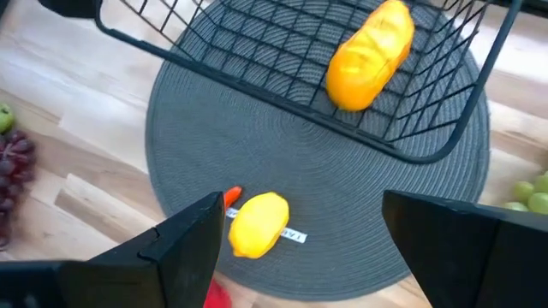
### Seen from the wrist camera, if the gripper carried a box over to the pale green fruit at pixel (524, 188), which way would the gripper move, left or right? Return JSON.
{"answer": "right"}

### Imagine wiping the image blank with a sideways stroke beginning at the right border. Does the pale green fruit at pixel (524, 188) vanish ahead of the centre point? Return JSON.
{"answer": "yes"}

